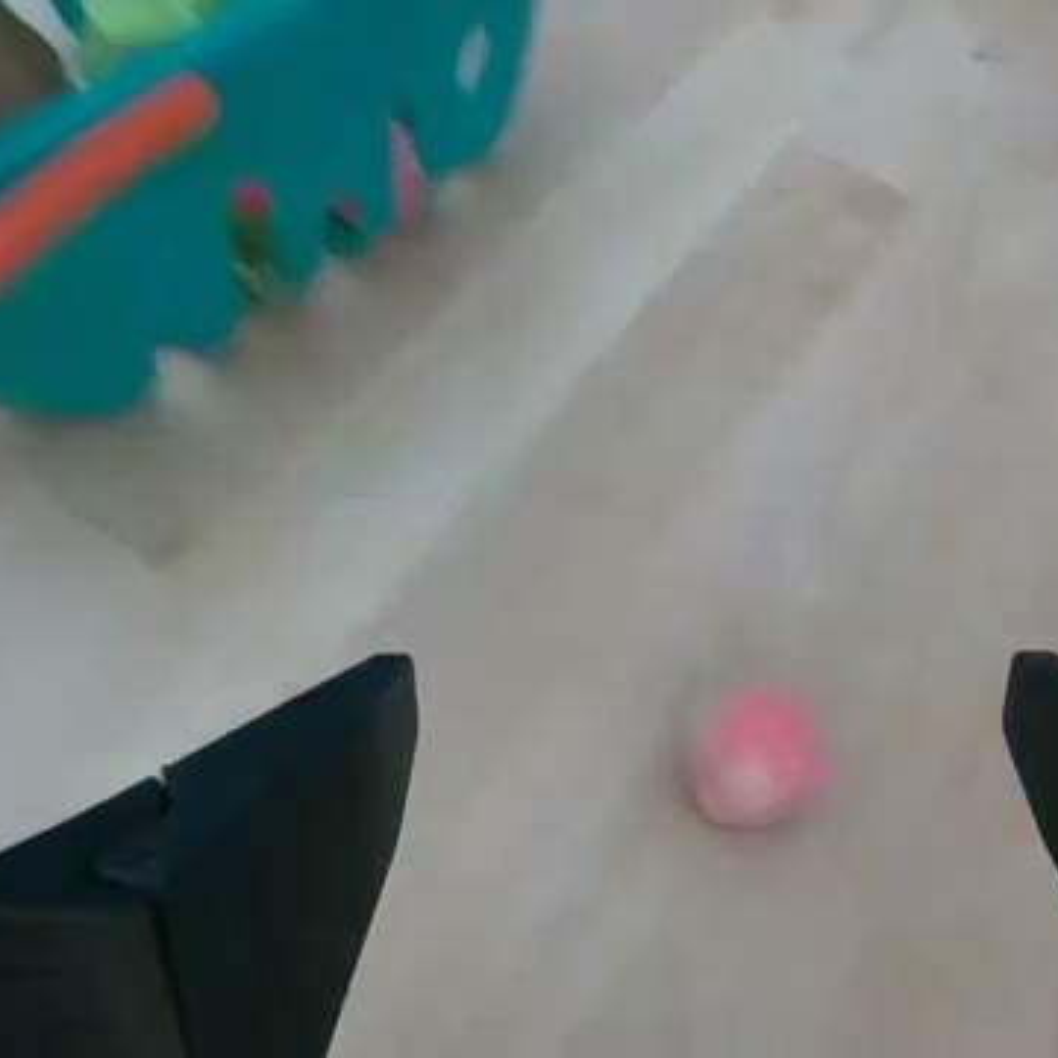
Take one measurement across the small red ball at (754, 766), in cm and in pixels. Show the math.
Physical size ~ 3.0 cm
Opposite edges: (730, 695), (774, 826)
Size in the image = sqrt((774 - 730)**2 + (826 - 695)**2) = 138 px
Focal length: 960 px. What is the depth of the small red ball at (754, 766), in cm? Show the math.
Distance = focal length * physical size / size in the image = 960 * 3.0 / 138 = 20.9 cm
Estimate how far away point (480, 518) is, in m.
0.252
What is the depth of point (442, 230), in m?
0.295
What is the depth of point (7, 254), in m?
0.164
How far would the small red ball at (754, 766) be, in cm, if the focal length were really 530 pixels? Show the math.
Distance = focal length * physical size / size in the image = 530 * 3.0 / 138 = 11.5 cm
